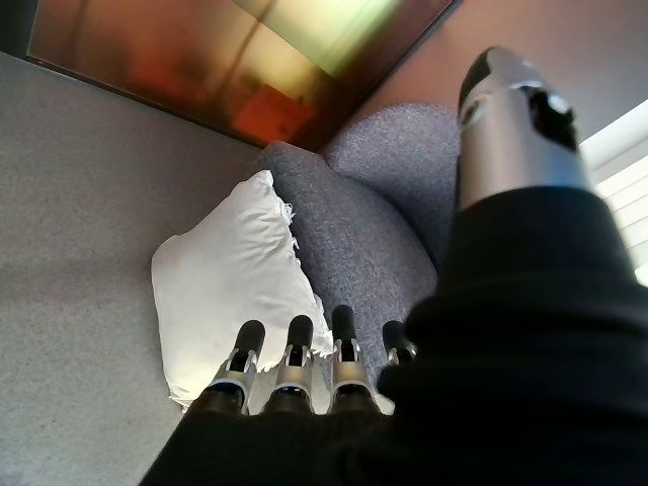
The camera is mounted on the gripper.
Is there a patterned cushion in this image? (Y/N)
N
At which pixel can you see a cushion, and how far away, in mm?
229,289, 547 millimeters
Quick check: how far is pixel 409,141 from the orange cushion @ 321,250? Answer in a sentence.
I don't see an orange cushion.
